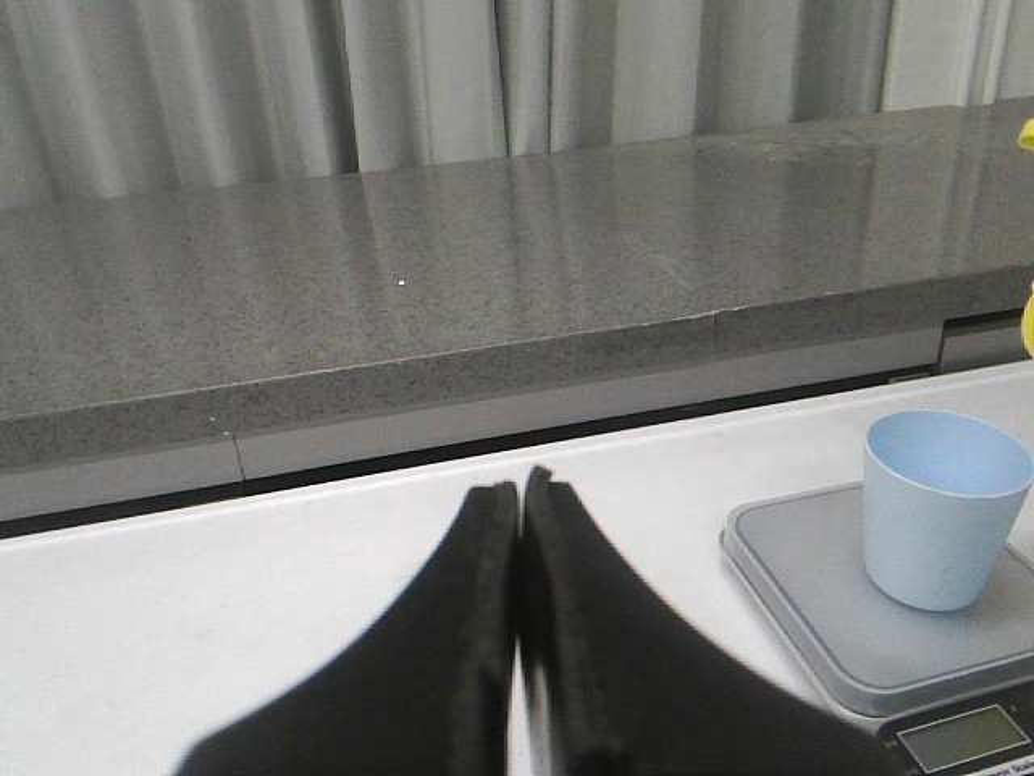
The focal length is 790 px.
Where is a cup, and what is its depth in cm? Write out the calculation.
Position in the image: (949, 537)
Endpoints: (948, 413), (948, 610)
Span in the image = 610 - 413 = 197 px
Actual span ≈ 10.0 cm
Distance = focal length * actual span / span in the image = 790 * 10.0 / 197 = 40.1 cm
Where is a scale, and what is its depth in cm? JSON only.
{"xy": [939, 683], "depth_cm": 37.7}
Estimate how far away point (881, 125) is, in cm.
116.0
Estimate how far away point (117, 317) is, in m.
0.687
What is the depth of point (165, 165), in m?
1.086
